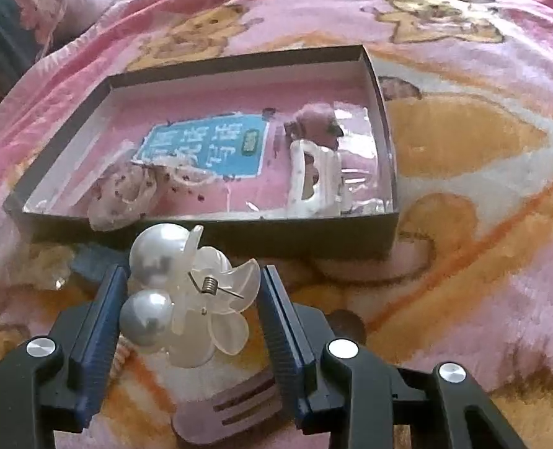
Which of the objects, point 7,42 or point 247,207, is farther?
point 7,42

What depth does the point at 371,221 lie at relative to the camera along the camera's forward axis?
209 millimetres

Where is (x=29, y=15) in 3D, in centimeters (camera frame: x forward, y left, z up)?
(47.5, 40.9, 35.7)

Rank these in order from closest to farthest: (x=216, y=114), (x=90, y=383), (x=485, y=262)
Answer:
(x=90, y=383)
(x=485, y=262)
(x=216, y=114)

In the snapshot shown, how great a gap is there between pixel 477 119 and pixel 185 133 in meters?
0.275

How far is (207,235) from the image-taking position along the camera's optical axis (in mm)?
231

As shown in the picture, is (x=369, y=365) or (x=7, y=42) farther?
(x=7, y=42)

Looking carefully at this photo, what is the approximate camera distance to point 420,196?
0.260 meters

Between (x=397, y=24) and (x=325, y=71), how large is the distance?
0.591 feet

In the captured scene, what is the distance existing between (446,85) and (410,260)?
0.700 ft

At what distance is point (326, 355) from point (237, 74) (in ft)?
1.187

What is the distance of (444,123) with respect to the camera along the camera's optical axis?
0.306 m

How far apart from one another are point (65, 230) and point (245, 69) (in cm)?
24.9

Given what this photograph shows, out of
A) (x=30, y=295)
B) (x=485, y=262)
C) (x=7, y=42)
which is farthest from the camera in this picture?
(x=7, y=42)

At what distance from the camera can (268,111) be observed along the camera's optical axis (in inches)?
13.88

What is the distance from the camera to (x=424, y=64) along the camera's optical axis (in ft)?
1.227

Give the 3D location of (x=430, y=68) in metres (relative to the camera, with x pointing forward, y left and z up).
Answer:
(0.366, -0.176, 0.160)

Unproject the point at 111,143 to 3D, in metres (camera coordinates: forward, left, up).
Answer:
(0.360, 0.168, 0.082)

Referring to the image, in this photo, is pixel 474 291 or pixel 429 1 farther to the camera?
pixel 429 1

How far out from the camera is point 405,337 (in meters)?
0.196

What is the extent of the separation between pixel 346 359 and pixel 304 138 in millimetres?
220

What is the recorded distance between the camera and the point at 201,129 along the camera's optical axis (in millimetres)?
345

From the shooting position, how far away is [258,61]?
373 millimetres
